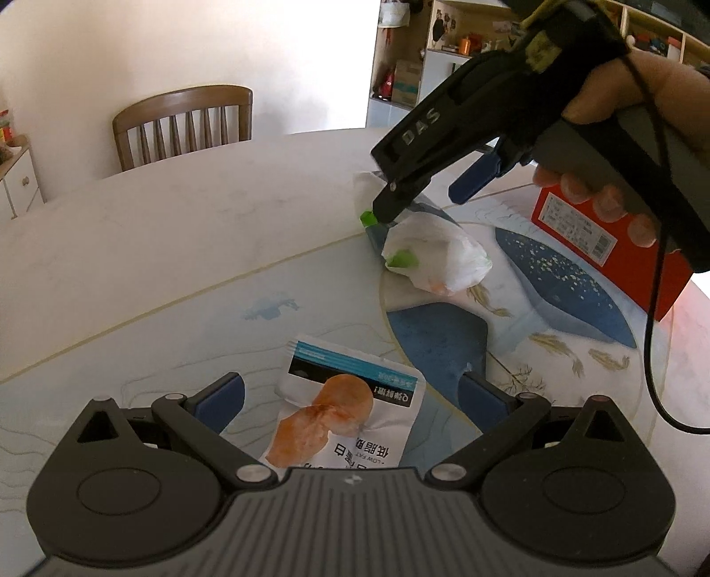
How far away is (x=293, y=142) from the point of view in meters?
0.468

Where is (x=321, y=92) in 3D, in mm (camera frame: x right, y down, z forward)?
(-115, -793, 1120)

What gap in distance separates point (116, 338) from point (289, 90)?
1.168m

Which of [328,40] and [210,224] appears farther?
[328,40]

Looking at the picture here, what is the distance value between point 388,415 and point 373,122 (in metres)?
3.259

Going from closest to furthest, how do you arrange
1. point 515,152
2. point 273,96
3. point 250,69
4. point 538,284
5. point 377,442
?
point 377,442
point 515,152
point 538,284
point 250,69
point 273,96

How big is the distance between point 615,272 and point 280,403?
0.366 m

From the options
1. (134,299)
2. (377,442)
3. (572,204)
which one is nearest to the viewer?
(377,442)

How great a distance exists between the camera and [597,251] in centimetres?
30.1

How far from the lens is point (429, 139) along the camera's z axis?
0.135 m

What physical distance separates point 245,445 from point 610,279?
1.279 feet

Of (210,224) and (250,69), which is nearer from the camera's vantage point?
(210,224)

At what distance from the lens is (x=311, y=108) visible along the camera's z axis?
45.02 inches

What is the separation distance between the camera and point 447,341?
0.690 ft

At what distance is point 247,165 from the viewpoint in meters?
0.390

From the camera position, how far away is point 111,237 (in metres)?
0.258

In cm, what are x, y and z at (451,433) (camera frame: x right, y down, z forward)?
(5.4, 7.4, 16.2)

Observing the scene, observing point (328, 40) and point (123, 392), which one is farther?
point (328, 40)

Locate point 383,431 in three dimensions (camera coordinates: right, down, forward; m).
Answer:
(0.015, 0.065, 0.151)

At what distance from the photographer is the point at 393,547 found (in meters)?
0.040

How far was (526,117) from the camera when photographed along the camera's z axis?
0.406 ft

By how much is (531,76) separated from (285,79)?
3.867ft

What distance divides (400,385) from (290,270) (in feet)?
0.411
